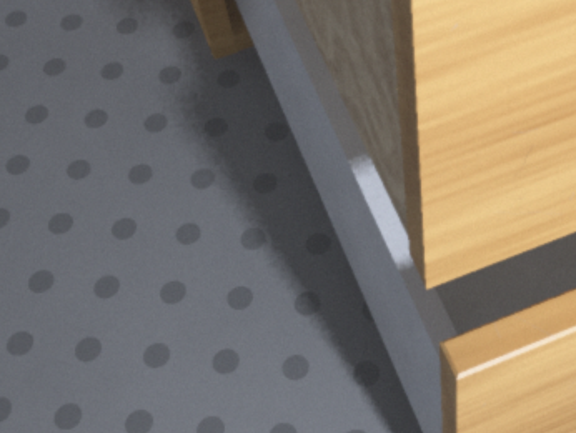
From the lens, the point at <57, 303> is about 0.50m away.
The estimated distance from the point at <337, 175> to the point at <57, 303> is 0.15m.
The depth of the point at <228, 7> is 0.57m.
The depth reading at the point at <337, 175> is 0.42m.
